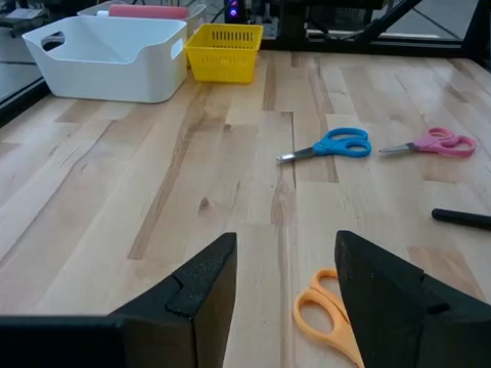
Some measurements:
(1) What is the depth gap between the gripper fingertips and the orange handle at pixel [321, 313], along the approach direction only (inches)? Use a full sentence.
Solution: The approach depth from the fingertips to the orange handle at pixel [321, 313] is about 3.3 inches.
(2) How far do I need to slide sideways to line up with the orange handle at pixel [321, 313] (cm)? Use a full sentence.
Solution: In the left-right direction, the orange handle at pixel [321, 313] is displaced from the claw by 3.3 centimeters right.
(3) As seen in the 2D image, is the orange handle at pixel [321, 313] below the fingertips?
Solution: Yes.
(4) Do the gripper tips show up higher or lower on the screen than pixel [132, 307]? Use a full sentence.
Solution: In the camera image, the gripper tips appear higher than pixel [132, 307].
